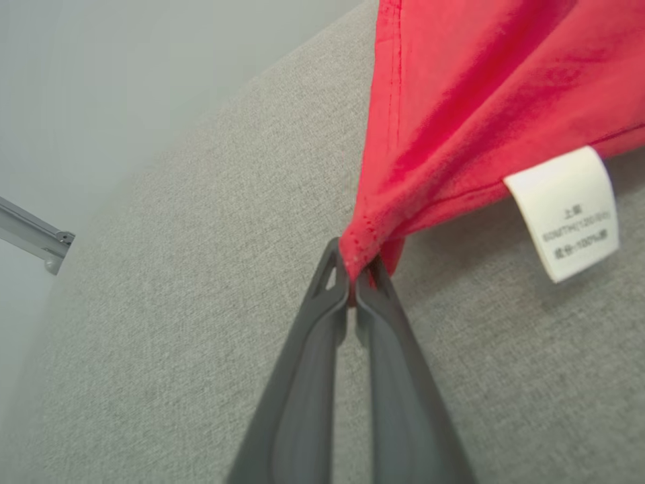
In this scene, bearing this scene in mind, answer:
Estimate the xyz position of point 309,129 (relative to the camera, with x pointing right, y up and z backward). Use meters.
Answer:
(-0.009, 0.075, -0.217)

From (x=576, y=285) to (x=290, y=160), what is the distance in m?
0.162

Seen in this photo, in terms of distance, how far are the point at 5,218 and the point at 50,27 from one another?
1.395ft

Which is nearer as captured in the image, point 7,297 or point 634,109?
point 634,109

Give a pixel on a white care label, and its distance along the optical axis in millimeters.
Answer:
(564, 212), 84 millimeters

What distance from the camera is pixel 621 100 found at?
0.299ft

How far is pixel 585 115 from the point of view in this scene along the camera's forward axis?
0.300 feet

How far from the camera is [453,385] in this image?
10.6cm

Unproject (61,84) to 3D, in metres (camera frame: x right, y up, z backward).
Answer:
(-0.502, 0.303, -0.627)

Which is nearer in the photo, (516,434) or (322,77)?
(516,434)

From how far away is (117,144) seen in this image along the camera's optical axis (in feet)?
2.388

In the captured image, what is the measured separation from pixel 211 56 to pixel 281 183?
1.975ft

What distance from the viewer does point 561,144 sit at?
9.1cm

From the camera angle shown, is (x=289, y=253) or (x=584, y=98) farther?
(x=289, y=253)

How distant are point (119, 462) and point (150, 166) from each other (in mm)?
290

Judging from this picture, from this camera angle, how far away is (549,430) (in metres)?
0.090

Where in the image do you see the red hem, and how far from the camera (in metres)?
[359, 249], 0.096 metres

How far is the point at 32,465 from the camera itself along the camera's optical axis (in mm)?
191

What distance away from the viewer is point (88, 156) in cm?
73.0
